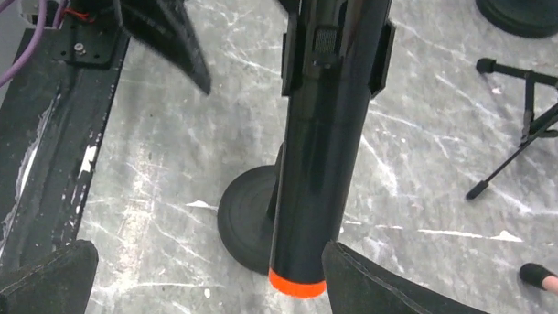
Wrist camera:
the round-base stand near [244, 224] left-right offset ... right: 2.7 centimetres
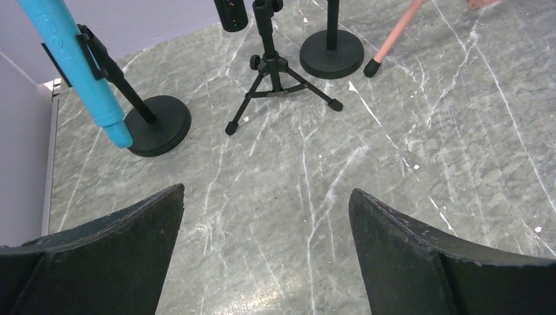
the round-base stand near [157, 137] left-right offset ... left: 18.4 centimetres
